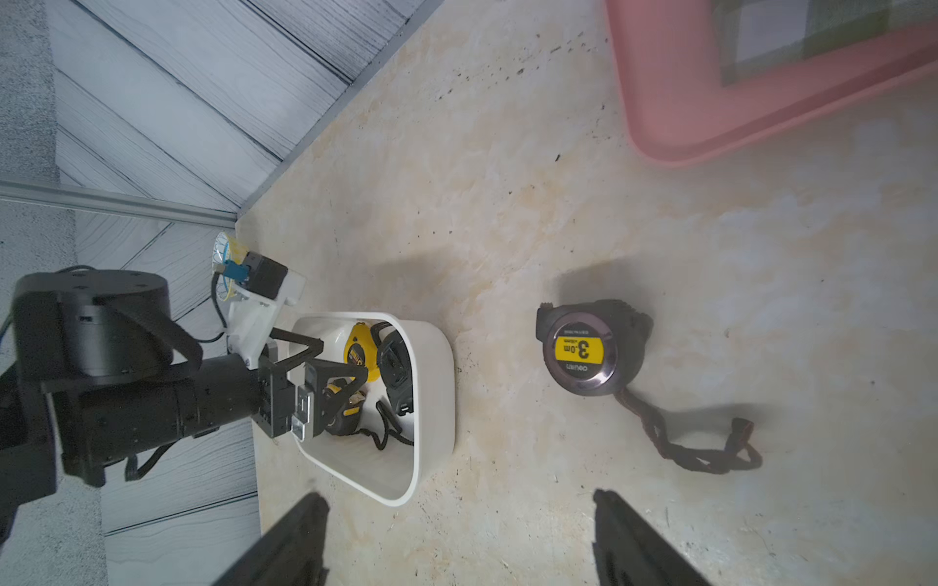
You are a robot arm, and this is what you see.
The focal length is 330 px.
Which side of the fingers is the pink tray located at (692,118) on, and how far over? 13.7 centimeters right, roughly.
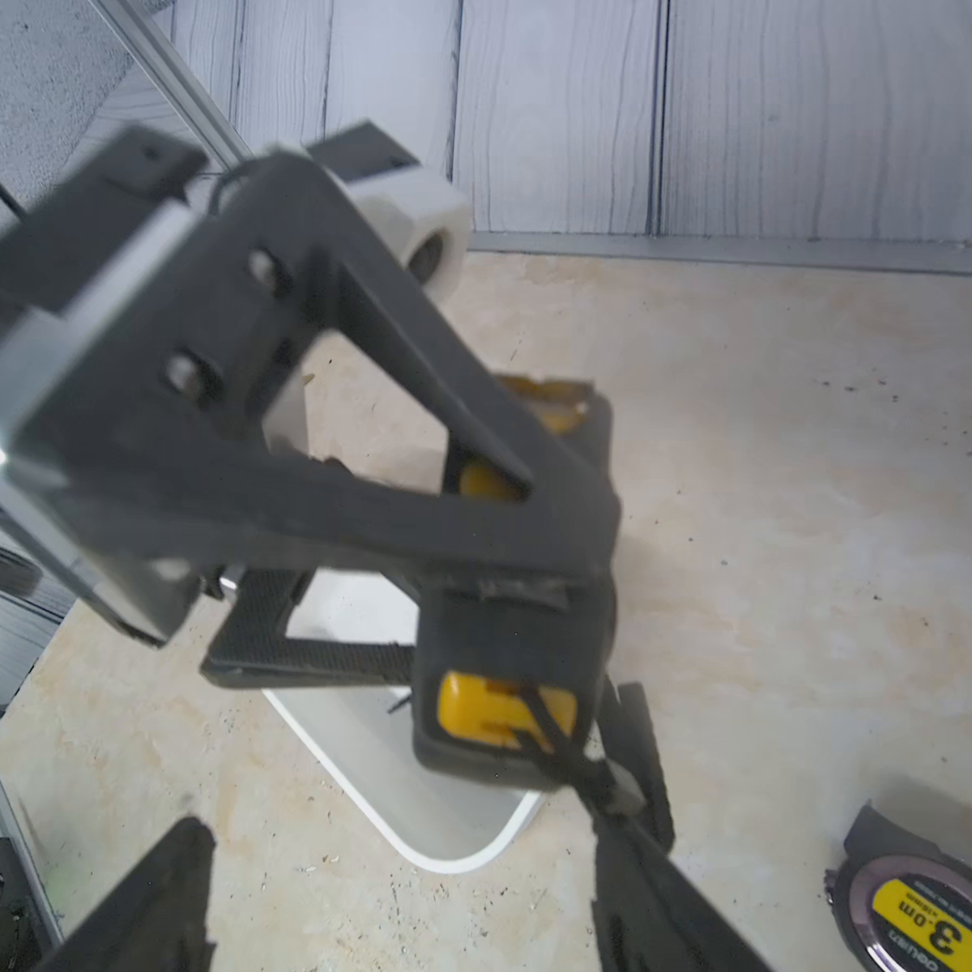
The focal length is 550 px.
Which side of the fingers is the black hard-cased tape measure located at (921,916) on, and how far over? 20.3 centimeters right, roughly.
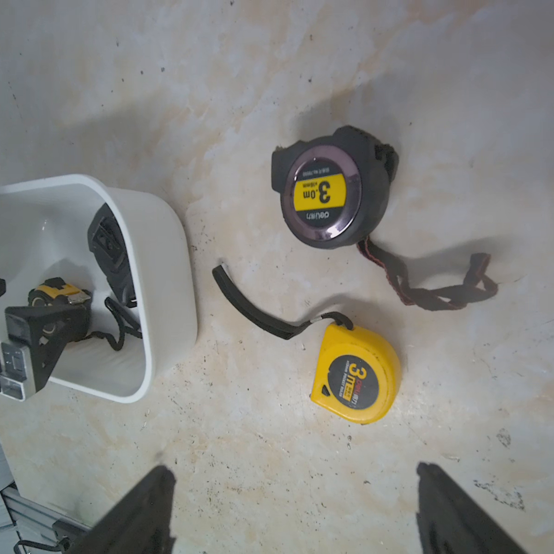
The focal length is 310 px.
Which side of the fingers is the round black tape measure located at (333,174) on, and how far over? 1.7 centimeters right, roughly.
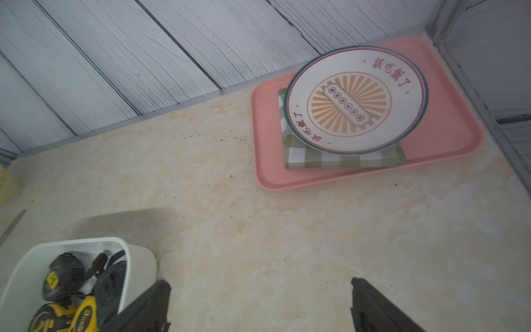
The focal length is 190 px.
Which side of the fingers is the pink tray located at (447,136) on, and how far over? 25.3 centimeters right, roughly.
